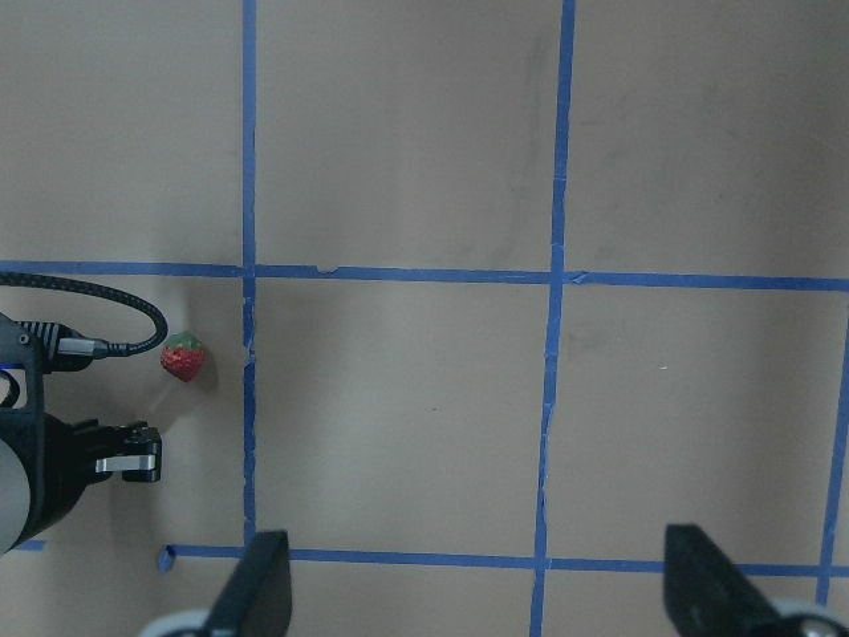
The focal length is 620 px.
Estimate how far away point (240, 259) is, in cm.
48.6
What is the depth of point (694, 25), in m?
0.456
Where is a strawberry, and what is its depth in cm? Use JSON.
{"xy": [183, 352], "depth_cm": 46.8}
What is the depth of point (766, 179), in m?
0.469
